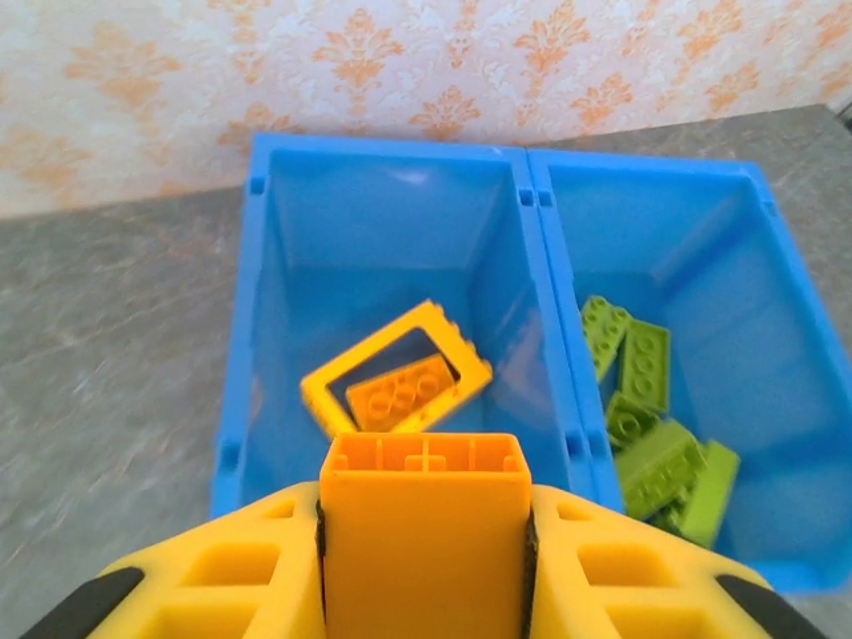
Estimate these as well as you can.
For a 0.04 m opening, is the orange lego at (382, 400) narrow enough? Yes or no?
Yes.
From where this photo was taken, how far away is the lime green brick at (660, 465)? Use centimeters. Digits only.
30.0
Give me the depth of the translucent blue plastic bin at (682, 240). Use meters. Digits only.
0.368
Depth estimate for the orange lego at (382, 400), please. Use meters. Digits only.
0.307
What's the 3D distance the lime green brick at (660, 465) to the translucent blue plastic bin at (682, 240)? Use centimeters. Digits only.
16.3
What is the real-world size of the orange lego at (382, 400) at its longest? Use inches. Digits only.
2.5
